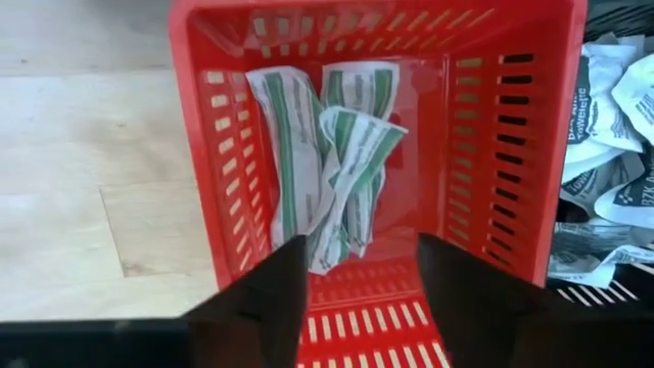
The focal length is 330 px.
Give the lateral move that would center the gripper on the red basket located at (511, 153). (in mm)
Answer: right by 56 millimeters
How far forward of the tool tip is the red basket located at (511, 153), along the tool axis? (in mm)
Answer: around 21 millimeters
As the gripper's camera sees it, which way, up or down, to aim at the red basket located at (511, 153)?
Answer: up
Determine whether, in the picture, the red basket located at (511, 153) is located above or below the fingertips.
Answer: above
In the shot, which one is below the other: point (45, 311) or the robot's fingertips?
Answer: point (45, 311)
